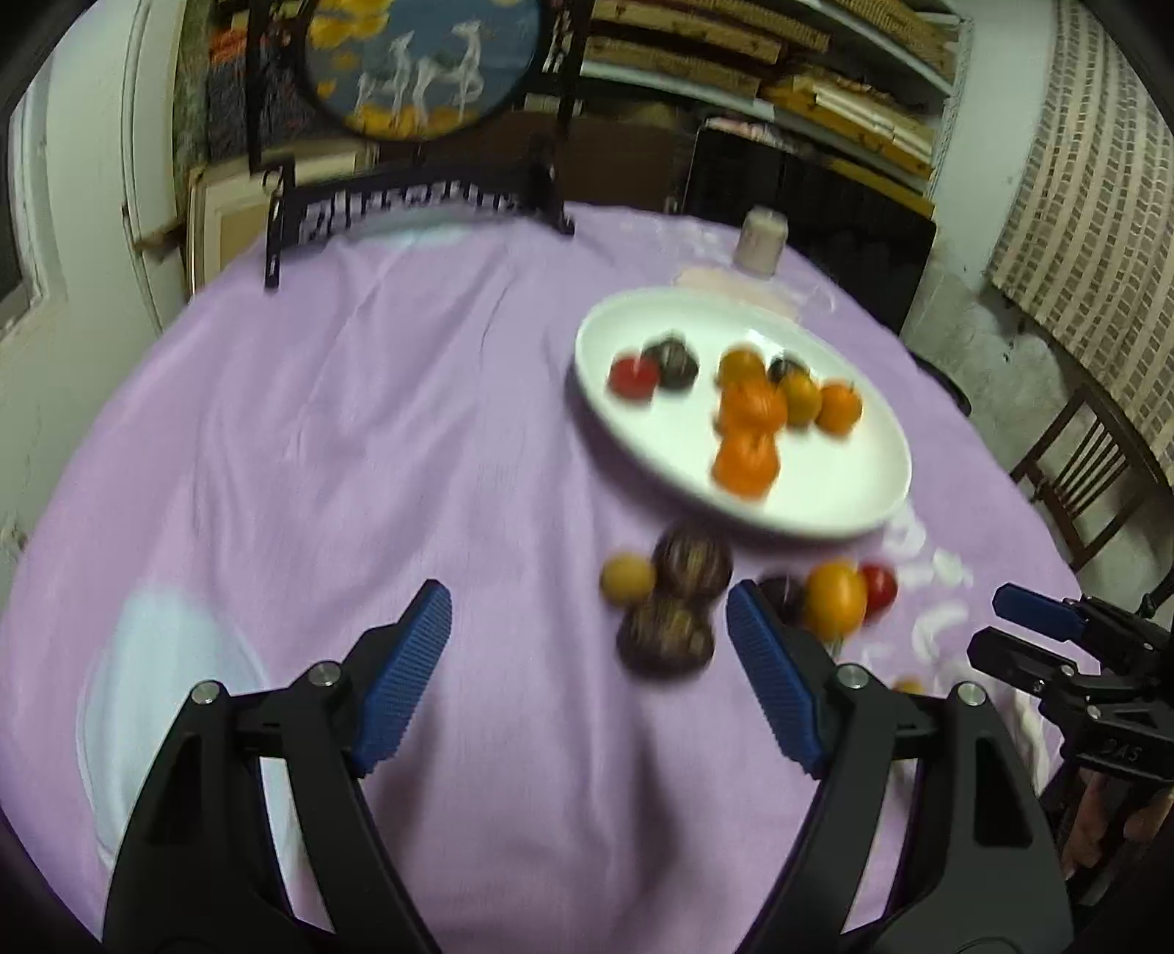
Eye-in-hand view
direction to move the lilac cloth at [368, 428] to reach the yellow-green fruit at [629, 574], left or right: right
To place the white plate at [833, 488] at the yellow-green fruit at [629, 574], the robot would have to move it horizontally to the left in the image.
The answer for where the yellow-green fruit at [629, 574] is vertically in the image relative to the lilac cloth at [368, 428] is down.
